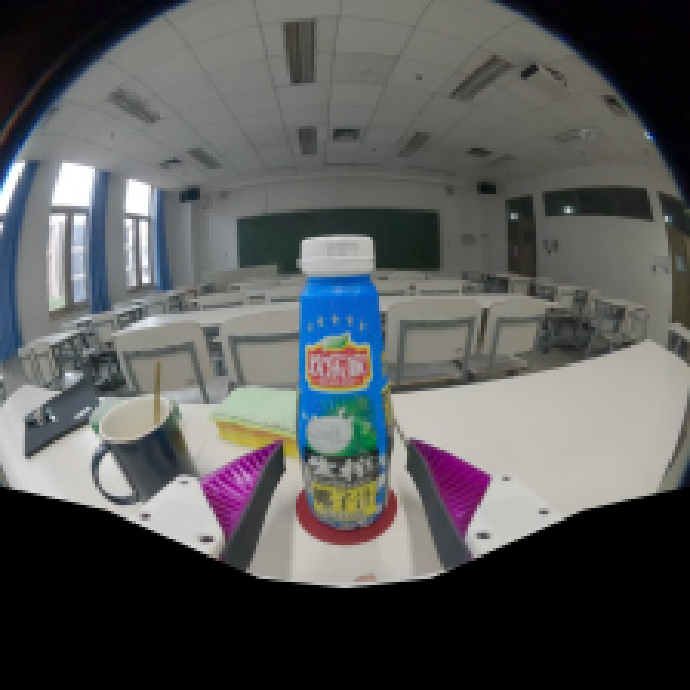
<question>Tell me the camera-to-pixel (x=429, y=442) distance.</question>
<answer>approx. 0.30 m</answer>
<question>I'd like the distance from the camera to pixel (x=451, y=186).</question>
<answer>approx. 5.93 m</answer>
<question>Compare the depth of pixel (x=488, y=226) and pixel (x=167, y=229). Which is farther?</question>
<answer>pixel (x=488, y=226)</answer>
